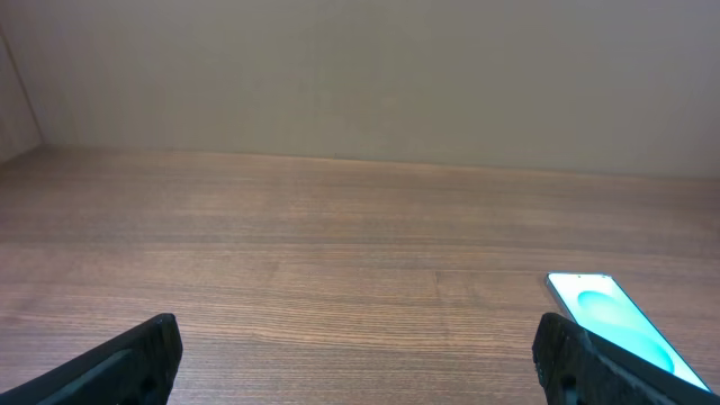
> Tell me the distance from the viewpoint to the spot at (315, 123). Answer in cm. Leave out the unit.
61.1
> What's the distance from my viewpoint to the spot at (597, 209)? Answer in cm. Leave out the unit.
52.5
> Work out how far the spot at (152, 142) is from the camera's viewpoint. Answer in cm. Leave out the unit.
63.3
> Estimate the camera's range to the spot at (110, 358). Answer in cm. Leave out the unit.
6.9
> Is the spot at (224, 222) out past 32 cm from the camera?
Yes
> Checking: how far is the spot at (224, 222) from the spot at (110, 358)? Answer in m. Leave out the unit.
0.400
